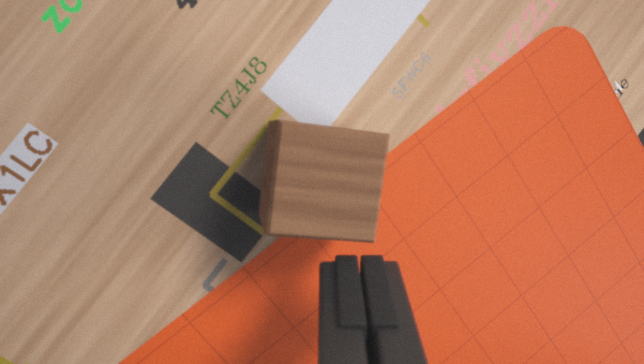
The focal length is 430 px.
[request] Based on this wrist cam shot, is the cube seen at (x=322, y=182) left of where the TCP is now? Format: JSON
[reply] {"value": true}
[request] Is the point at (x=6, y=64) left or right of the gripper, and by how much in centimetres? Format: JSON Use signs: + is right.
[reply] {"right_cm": -10.1}
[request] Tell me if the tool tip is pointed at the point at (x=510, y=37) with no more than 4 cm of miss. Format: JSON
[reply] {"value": false}
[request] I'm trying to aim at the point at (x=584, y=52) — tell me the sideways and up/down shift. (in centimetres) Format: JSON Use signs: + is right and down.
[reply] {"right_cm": 8.7, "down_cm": -6.2}
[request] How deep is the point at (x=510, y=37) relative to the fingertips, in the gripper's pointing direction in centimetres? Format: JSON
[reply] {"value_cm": 5.2}
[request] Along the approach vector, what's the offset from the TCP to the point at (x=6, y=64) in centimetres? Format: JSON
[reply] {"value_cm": 1.5}
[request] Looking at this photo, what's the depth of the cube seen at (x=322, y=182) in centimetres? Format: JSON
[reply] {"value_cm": 11.4}
